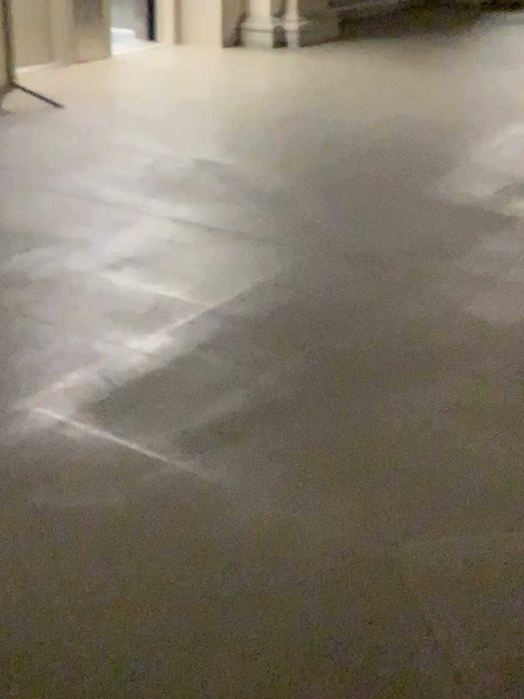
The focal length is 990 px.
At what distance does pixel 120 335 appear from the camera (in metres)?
2.95

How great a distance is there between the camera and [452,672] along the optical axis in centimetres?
176

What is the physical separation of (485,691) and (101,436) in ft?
3.59

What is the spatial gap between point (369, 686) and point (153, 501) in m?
0.66

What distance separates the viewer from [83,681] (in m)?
1.72

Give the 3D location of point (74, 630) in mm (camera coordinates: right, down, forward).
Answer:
(-336, 500, 1825)

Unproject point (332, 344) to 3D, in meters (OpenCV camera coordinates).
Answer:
(0.21, -0.02, 2.92)

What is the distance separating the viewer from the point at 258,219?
3.94 meters

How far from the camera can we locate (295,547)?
2063 mm

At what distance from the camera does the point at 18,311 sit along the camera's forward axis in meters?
3.08

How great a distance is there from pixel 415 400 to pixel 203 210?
1702 millimetres

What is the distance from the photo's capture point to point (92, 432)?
96.5 inches

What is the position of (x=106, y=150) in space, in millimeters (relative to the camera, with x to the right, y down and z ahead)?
(-777, -991, 4872)

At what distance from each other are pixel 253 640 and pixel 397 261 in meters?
1.96

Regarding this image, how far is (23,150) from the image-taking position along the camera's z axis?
4874mm

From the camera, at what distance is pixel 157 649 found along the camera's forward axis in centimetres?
179
